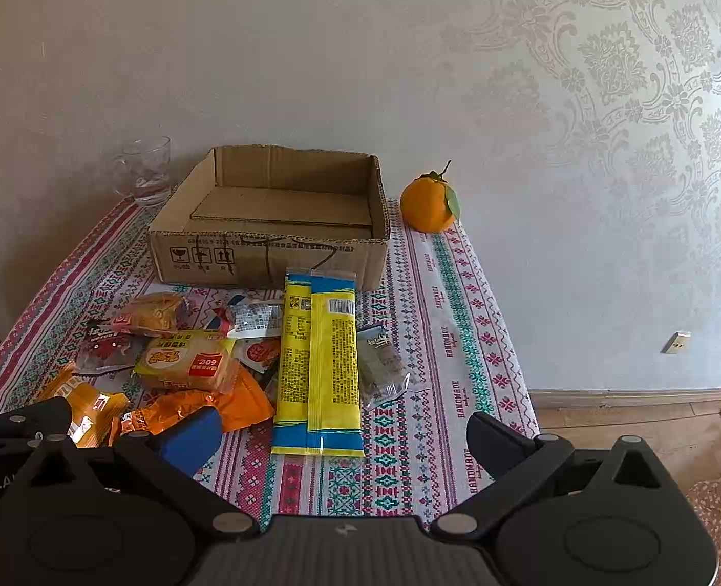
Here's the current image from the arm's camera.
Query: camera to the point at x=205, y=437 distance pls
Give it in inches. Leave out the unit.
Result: 4.2
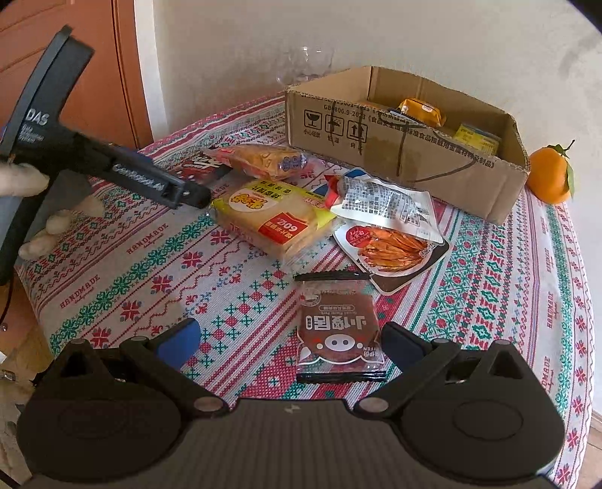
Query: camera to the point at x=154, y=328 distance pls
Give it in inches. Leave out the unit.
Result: 6.0
